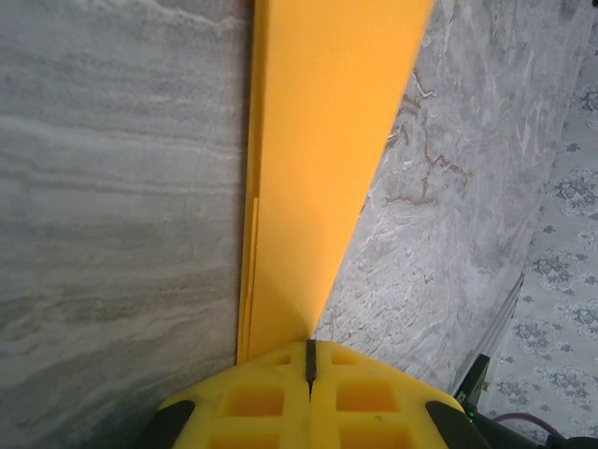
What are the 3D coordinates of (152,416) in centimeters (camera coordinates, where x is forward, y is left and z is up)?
(6.3, 2.6, -3.3)

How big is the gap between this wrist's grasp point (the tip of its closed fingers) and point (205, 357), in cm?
3.2

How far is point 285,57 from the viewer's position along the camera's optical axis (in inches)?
2.42

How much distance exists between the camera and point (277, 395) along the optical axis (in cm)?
6.9

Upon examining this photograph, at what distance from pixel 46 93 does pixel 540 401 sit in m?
0.74

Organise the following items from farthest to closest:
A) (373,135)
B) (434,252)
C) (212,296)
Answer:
(434,252), (373,135), (212,296)

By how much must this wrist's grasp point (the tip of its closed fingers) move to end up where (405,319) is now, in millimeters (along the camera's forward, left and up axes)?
(65, -42, -6)

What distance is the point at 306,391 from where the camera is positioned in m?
0.07

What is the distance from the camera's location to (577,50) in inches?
14.23

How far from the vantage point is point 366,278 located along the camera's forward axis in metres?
0.12

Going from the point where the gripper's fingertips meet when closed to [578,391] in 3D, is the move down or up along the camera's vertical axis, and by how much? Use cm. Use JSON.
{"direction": "down", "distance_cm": 21.6}

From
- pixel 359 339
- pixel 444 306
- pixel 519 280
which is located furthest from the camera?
pixel 519 280

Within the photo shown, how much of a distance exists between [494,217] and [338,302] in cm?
19.4

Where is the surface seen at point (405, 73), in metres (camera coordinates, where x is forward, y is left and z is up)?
(0.095, -0.027, 0.039)

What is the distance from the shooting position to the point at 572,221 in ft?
1.61

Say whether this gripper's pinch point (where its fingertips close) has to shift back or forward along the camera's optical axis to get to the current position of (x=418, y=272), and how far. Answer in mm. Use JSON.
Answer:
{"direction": "forward", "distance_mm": 62}

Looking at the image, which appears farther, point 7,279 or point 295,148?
point 295,148

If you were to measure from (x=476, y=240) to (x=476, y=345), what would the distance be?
17.0 cm

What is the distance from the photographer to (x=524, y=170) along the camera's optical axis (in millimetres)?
302

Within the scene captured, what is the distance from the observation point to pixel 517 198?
1.010 feet

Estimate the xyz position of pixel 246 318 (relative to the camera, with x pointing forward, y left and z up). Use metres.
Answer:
(0.074, 0.012, -0.019)

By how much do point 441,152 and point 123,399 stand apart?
12.7cm

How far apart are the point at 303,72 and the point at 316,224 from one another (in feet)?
0.10

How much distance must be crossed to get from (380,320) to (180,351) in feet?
0.29

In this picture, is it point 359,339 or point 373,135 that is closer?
point 373,135

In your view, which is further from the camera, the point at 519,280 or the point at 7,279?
the point at 519,280

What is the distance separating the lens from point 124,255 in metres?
0.05
